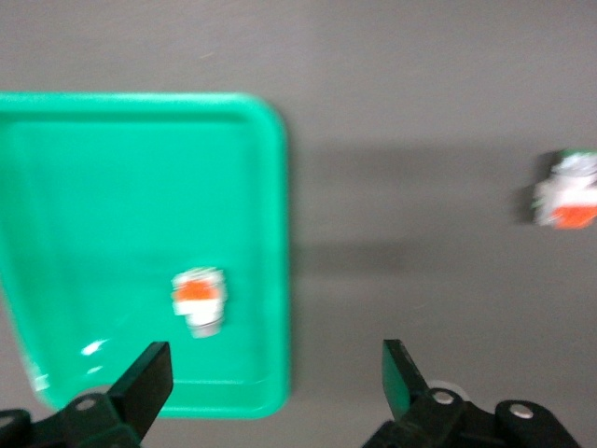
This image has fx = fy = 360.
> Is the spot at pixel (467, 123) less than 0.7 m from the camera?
yep
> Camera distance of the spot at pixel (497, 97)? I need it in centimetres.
29.6
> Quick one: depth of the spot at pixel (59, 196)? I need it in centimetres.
33.1
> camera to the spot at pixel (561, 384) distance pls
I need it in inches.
15.9
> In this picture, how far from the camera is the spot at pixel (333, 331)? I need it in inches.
15.1
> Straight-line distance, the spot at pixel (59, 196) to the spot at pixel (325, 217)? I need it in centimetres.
24.7
